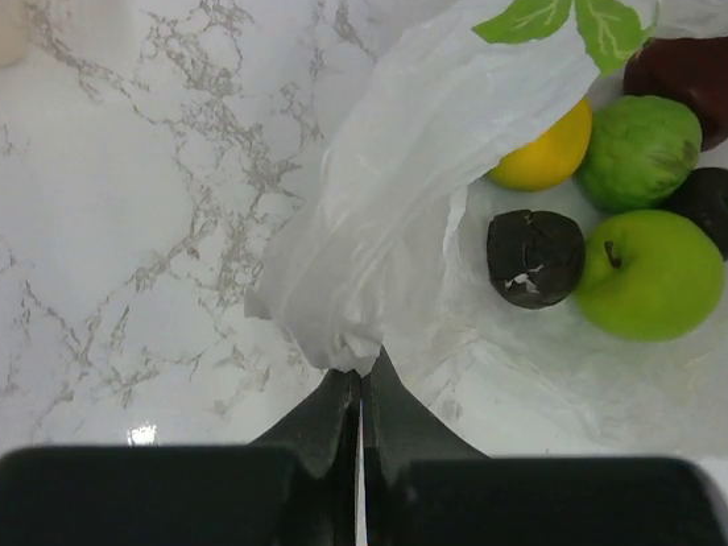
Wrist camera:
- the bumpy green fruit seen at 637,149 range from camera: 31.1 centimeters
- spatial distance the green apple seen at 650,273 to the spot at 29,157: 35.3 centimeters
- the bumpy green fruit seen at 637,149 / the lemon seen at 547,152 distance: 6.1 centimeters
